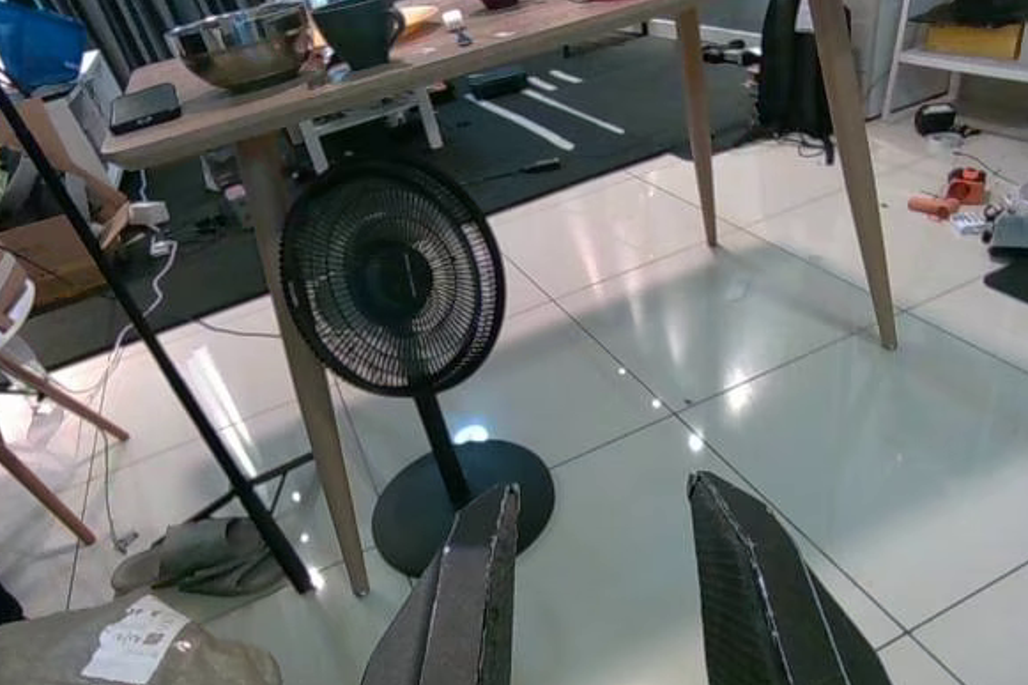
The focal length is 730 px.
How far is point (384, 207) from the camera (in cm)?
90.6
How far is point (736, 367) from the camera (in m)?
1.35
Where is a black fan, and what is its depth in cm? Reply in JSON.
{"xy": [391, 269], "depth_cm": 91.2}
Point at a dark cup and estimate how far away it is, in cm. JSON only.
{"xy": [360, 25], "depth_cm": 76.3}
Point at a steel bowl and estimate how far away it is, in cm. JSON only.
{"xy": [246, 48], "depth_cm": 78.0}
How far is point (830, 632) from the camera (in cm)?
7.6
